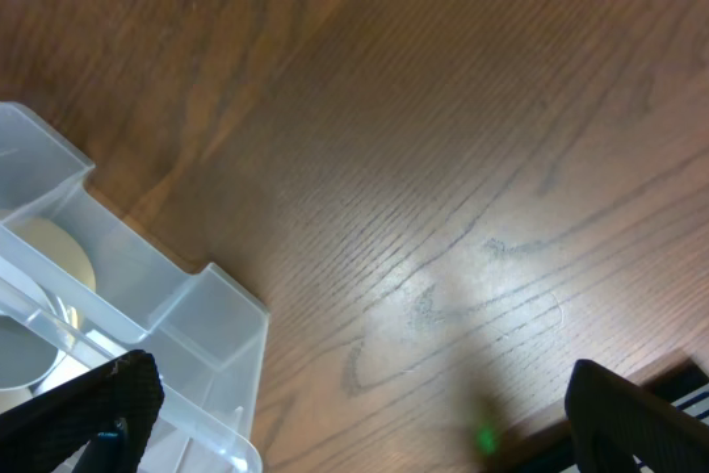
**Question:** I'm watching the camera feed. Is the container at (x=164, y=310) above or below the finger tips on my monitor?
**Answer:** above

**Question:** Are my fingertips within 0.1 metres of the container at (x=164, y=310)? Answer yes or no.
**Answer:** no

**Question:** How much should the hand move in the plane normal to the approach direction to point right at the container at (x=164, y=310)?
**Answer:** left by 0.154 metres, then down by 0.123 metres

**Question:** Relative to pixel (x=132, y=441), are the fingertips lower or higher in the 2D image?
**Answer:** higher

